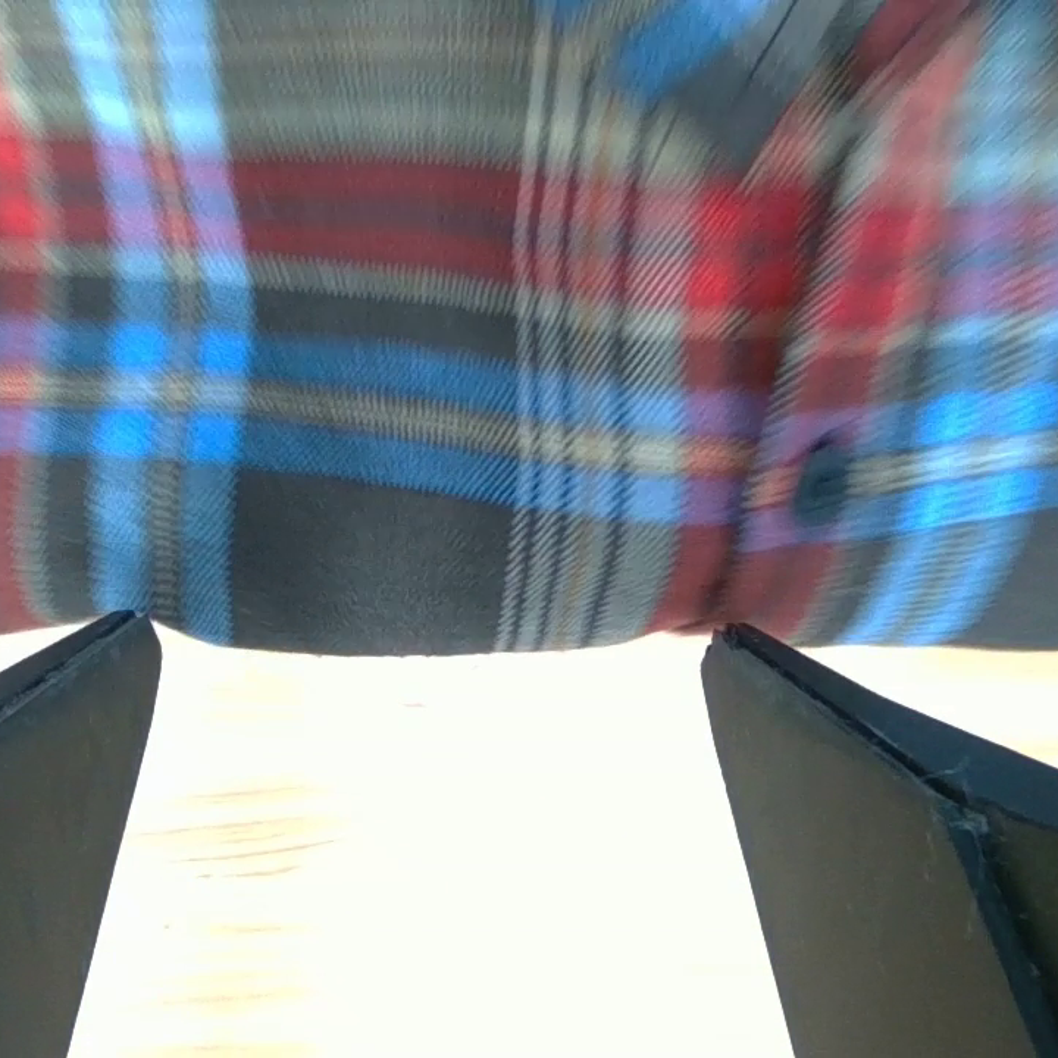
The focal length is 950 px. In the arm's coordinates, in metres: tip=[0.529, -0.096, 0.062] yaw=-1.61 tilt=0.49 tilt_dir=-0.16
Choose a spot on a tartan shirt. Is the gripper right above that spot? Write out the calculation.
Tartan shirt: pixel (542, 331)
Where the gripper would land: (424, 580)
Error right in the picture ≈ 0.020 m
Error up in the picture ≈ 0.042 m
Picture right, in the arm's axes = (cos(yaw), sin(yaw)) = (cos(-1.61), sin(-1.61)) = (-0.039, -0.999)
Picture up, in the arm's axes = (-sin(yaw), cos(yaw)) = (0.999, -0.039)
Move = error right * picture right + error up * picture up = 0.020 * (-0.039, -0.999) + 0.042 * (0.999, -0.039) = (0.041, -0.022) m
New position = tip + move = (0.529, -0.096) + (0.041, -0.022) = (0.570, -0.118) m
Distance to move = sqrt(0.041^2 + (-0.022)^2) = 0.047 m
Lined up (within 0.02 m)? 0.047 >= 0.02, so no
